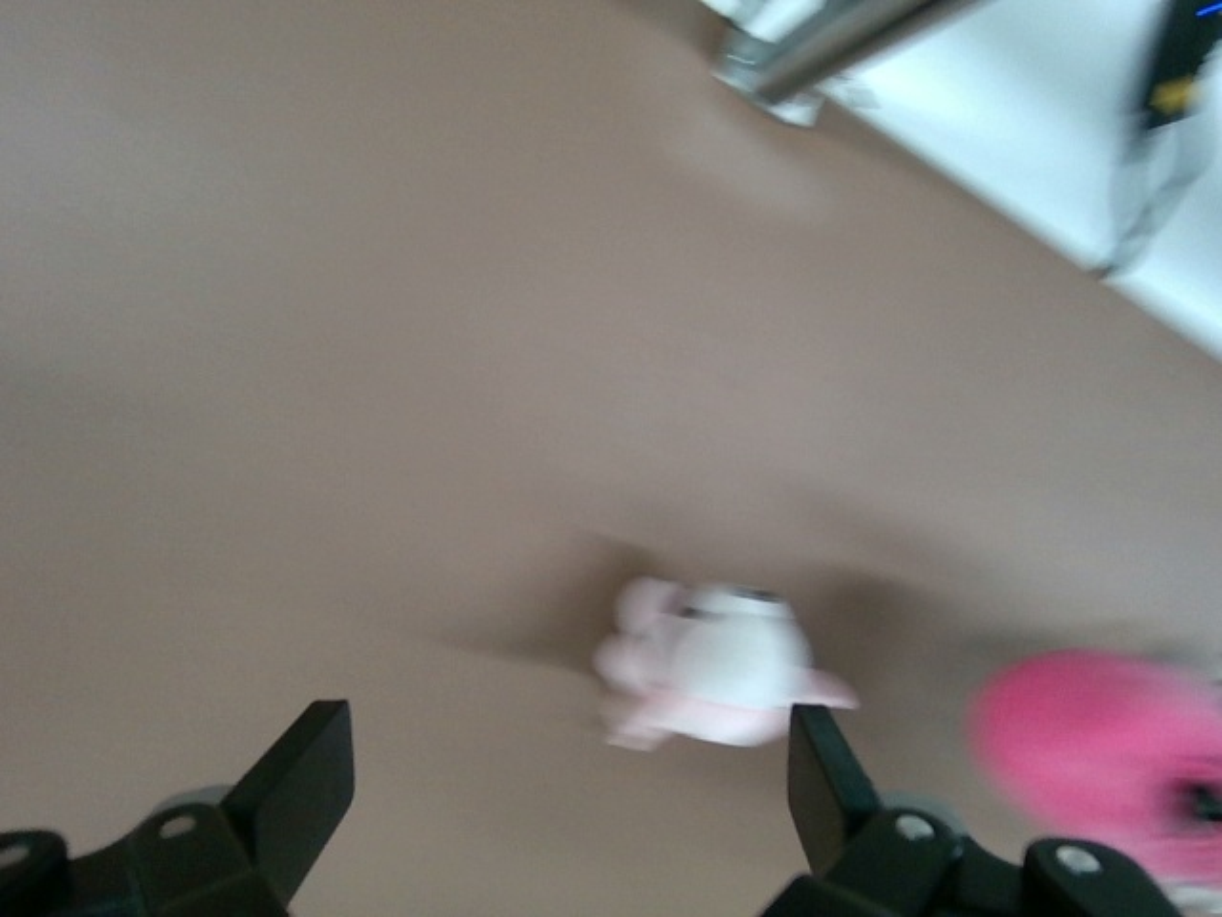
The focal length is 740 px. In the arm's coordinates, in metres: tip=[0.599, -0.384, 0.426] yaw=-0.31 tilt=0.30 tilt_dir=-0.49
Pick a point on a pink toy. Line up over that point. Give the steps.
Pink toy: pixel (707, 663)
Spot straight below the gripper: (439, 475)
Error right in the image ~ 0.160 m
Error up in the image ~ -0.119 m
Image right, in the arm's axes = (cos(yaw), sin(yaw)) = (cos(-0.31), sin(-0.31)) = (0.952, -0.305)
Image up, in the arm's axes = (-sin(yaw), cos(yaw)) = (0.305, 0.952)
Move = error right * image right + error up * image up = 0.160 * (0.952, -0.305) + (-0.119) * (0.305, 0.952) = (0.116, -0.162) m
New position = tip + move = (0.599, -0.384) + (0.116, -0.162) = (0.715, -0.546) m
Length of the move = sqrt(0.116**2 + (-0.162)**2) = 0.199 m
Lined up to begin with (within 0.02 m)? 0.199 >= 0.02, so no
